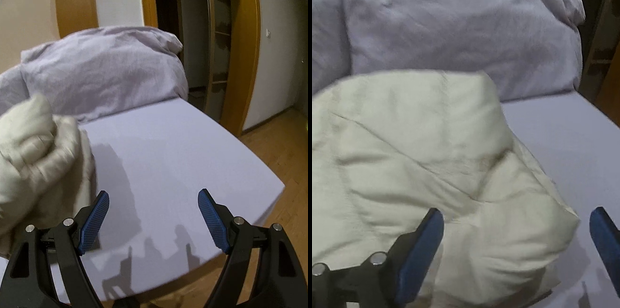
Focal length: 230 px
| line length the lilac bed sheet at (x=594, y=148) to the crumpled lilac duvet at (x=443, y=19) | 16 inches |
| true distance point (x=577, y=40) to point (x=513, y=58) | 10 inches |
| point (x=513, y=58) compared to the crumpled lilac duvet at (x=443, y=19), nearer | The crumpled lilac duvet at (x=443, y=19) |
